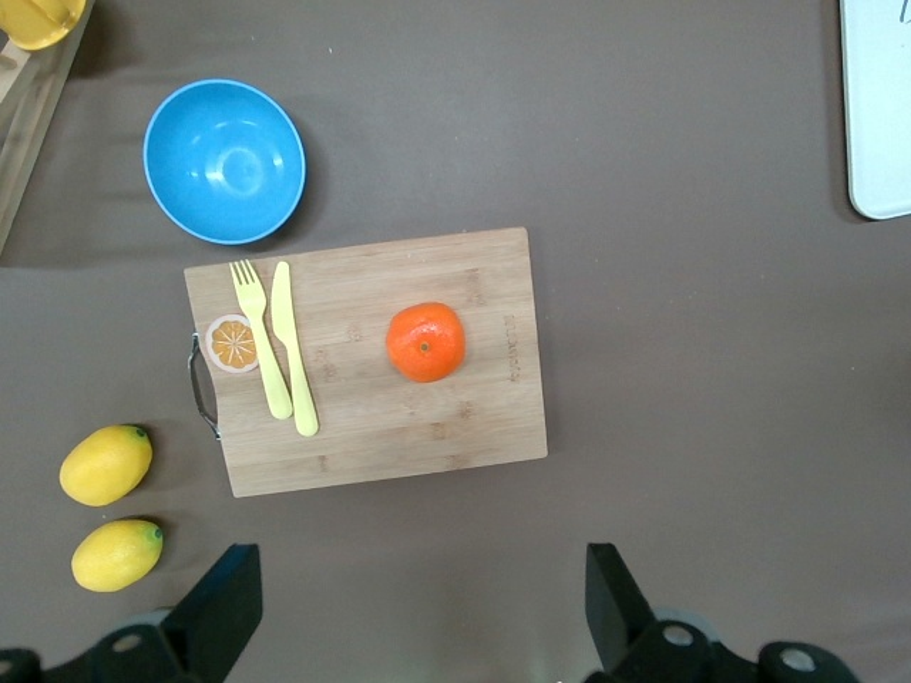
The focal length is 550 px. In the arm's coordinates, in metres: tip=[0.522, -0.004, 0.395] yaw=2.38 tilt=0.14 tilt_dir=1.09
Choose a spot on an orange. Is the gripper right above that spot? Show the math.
Orange: at (424, 337)
Spot straight below the gripper: (432, 333)
Offset right in the image ≈ -0.007 m
Offset up in the image ≈ -0.003 m
Image right, in the arm's axes = (cos(yaw), sin(yaw)) = (cos(2.38), sin(2.38)) = (-0.724, 0.690)
Image up, in the arm's axes = (-sin(yaw), cos(yaw)) = (-0.690, -0.724)
Move = offset right × image right + offset up × image up = -0.007 × (-0.724, 0.690) + (-0.003) × (-0.690, -0.724) = (0.007, -0.003) m
Target = tip + move = (0.522, -0.004) + (0.007, -0.003) = (0.529, -0.007) m
Length of the move = √(0.007² + (-0.003)²) = 0.008 m
Lined up (within 0.02 m)? 0.008 < 0.02, so yes
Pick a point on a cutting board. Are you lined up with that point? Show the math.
Cutting board: at (387, 426)
Spot straight below the gripper: (432, 333)
Offset right in the image ≈ -0.049 m
Offset up in the image ≈ -0.104 m
Image right, in the arm's axes = (cos(yaw), sin(yaw)) = (cos(2.38), sin(2.38)) = (-0.724, 0.690)
Image up, in the arm's axes = (-sin(yaw), cos(yaw)) = (-0.690, -0.724)
Move = offset right × image right + offset up × image up = -0.049 × (-0.724, 0.690) + (-0.104) × (-0.690, -0.724) = (0.107, 0.041) m
Target = tip + move = (0.522, -0.004) + (0.107, 0.041) = (0.629, 0.037) m
Length of the move = √(0.107² + 0.041²) = 0.115 m
Lined up (within 0.02 m)? 0.115 ≥ 0.02, so no
